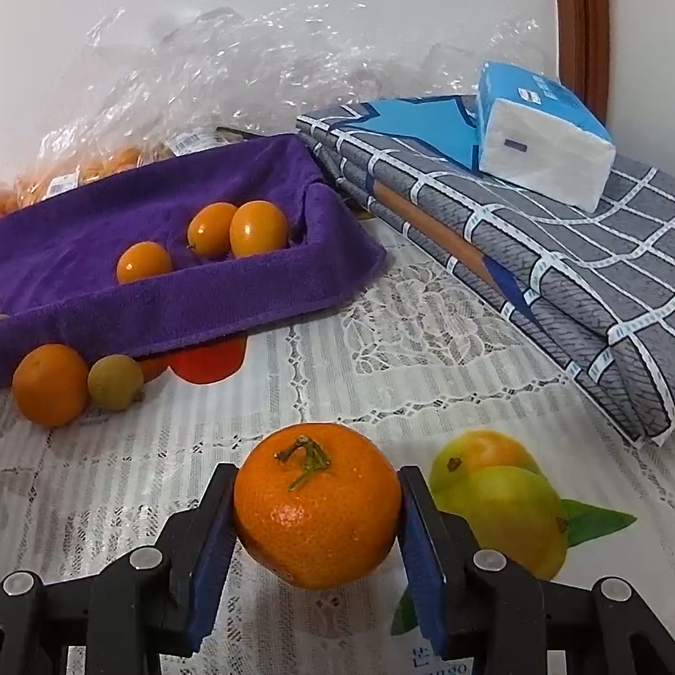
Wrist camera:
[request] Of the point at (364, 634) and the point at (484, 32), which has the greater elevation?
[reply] The point at (484, 32)
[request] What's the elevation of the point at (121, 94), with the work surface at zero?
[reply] 10.8 centimetres
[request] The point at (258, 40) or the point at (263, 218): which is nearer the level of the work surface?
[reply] The point at (263, 218)
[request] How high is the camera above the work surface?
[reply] 12.9 centimetres
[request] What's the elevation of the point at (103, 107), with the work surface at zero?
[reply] 10.0 centimetres
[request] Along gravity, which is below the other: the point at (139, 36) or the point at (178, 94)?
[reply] The point at (178, 94)
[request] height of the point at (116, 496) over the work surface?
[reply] 0.0 centimetres
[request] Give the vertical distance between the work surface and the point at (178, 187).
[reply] 2.0 centimetres
